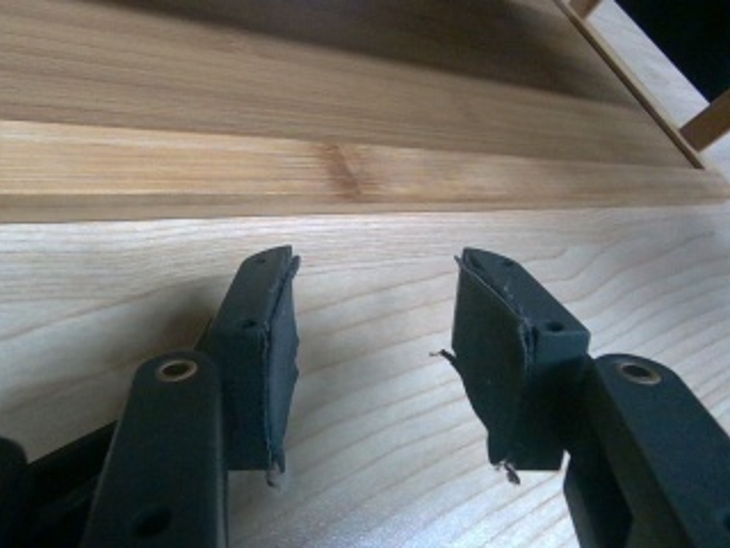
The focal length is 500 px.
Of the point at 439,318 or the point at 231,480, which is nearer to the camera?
the point at 231,480

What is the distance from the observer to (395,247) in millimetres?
152

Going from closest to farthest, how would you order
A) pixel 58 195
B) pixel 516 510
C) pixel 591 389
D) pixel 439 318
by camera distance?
pixel 591 389
pixel 58 195
pixel 516 510
pixel 439 318

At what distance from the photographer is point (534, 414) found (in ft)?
0.26

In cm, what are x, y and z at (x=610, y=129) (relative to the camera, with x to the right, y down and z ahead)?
(14.1, -8.4, 29.4)

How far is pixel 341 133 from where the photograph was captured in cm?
16.5

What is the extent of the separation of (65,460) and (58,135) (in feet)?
0.24

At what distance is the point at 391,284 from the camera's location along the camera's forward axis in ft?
0.47

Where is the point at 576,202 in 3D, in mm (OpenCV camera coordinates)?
(89, -31, 216)

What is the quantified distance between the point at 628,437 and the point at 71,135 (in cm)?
11.6

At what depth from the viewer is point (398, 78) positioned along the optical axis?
0.673 ft

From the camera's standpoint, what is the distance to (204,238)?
0.389 feet

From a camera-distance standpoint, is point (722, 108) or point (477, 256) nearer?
point (477, 256)

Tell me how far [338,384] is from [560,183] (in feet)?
0.46

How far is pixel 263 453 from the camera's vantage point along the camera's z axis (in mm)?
75

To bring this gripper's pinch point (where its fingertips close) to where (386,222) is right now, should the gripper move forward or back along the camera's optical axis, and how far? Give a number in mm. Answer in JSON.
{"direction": "forward", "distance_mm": 43}

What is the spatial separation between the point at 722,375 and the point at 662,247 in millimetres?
67

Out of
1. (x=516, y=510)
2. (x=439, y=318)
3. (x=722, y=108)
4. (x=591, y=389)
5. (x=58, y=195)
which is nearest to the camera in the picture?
(x=591, y=389)

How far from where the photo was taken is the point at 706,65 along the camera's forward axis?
120.9cm

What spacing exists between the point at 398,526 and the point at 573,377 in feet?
0.17

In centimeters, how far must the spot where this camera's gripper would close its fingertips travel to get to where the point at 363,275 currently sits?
2.7

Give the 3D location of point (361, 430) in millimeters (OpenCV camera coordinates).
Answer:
(-1, 36, 113)

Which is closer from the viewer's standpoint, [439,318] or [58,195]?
[58,195]

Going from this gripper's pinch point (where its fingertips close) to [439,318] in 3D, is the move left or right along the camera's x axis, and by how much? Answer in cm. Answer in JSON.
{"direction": "right", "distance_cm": 1.9}

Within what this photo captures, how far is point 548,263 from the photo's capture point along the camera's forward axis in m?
0.19

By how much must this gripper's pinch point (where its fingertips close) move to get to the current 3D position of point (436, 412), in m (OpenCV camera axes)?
(0.016, 0.028, 0.014)

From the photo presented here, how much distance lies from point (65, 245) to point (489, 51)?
24.2 centimetres
